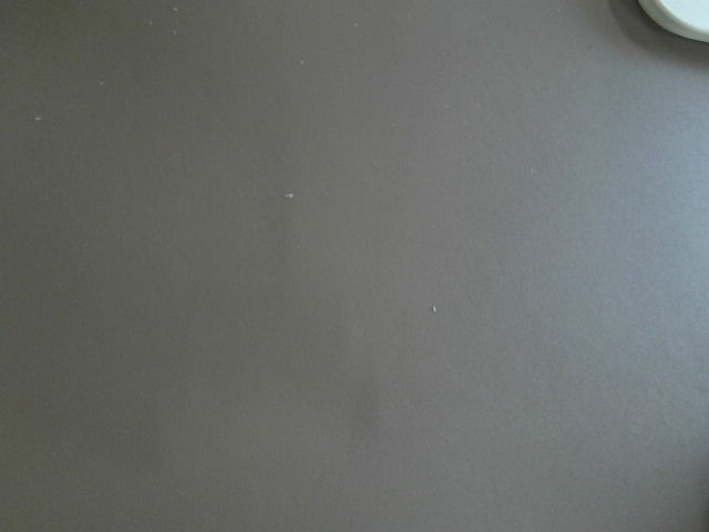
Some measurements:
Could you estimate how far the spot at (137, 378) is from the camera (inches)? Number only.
10.3
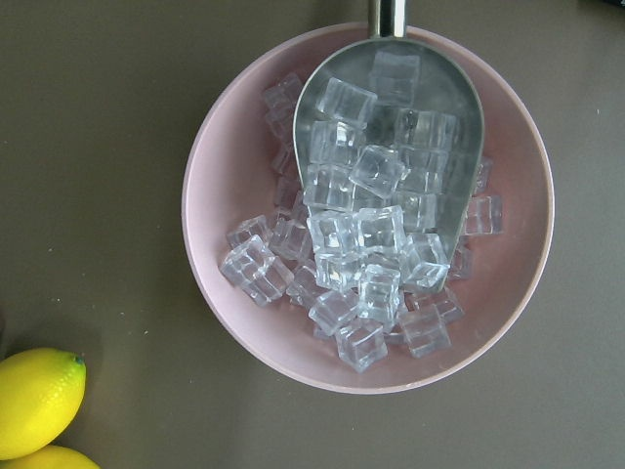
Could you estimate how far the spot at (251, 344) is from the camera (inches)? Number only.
10.0
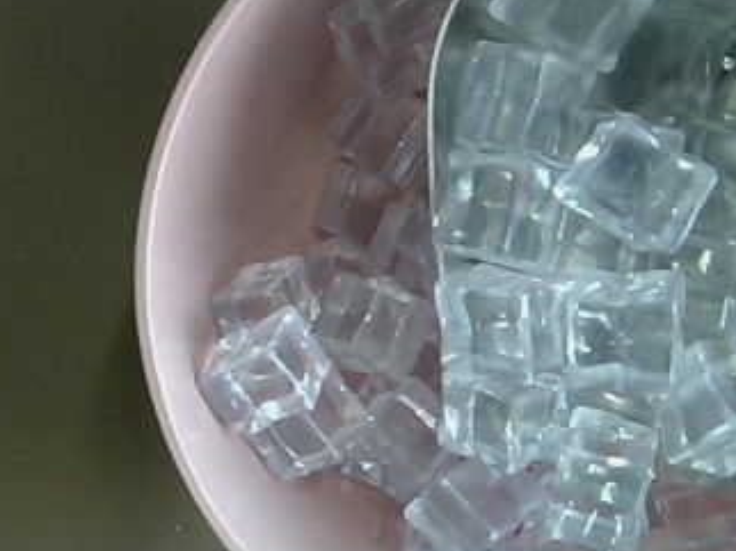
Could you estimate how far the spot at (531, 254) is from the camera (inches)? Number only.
9.7
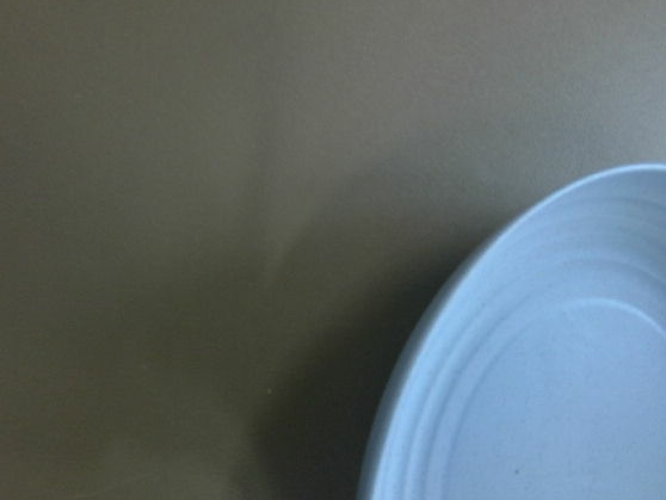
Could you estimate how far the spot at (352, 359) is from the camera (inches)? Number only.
6.7
